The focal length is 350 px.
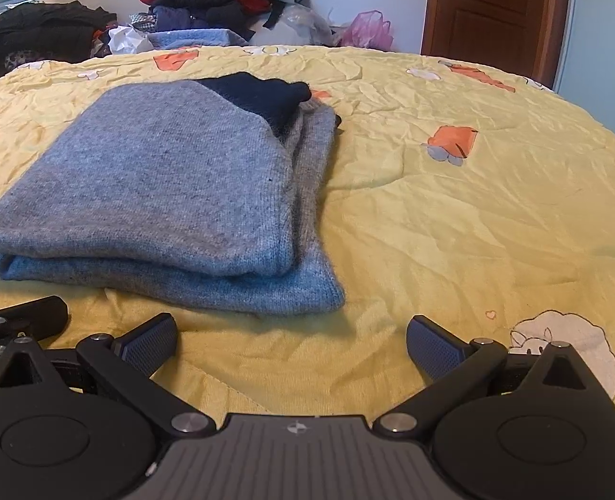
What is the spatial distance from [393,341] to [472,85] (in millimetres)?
545

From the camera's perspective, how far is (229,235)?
0.152 m

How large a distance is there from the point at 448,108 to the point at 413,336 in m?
0.361

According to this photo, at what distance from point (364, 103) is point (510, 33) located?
7.636 ft

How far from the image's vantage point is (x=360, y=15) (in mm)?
1738

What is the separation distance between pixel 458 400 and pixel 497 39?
2615 millimetres

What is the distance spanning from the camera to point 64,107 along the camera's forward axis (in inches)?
14.56

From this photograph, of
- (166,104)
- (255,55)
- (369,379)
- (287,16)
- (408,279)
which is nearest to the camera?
(369,379)

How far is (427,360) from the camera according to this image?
0.115 meters

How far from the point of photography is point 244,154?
190 millimetres

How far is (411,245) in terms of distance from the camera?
192 millimetres

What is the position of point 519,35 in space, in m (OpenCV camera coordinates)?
(1.477, -1.443, 1.778)

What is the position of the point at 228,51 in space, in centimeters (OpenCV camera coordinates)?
(-15.8, -40.0, 62.4)

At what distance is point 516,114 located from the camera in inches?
16.11

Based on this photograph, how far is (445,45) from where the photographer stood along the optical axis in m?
1.953

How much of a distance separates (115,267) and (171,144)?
0.092 meters

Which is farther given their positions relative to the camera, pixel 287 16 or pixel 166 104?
pixel 287 16

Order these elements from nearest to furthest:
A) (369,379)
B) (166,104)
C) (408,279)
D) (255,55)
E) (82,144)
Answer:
(369,379)
(408,279)
(82,144)
(166,104)
(255,55)

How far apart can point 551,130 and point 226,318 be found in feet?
1.566

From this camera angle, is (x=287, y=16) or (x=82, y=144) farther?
(x=287, y=16)

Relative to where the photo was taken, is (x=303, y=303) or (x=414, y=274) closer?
(x=303, y=303)

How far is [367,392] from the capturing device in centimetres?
12.8

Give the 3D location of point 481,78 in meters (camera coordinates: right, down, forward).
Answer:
(0.337, -0.323, 0.564)
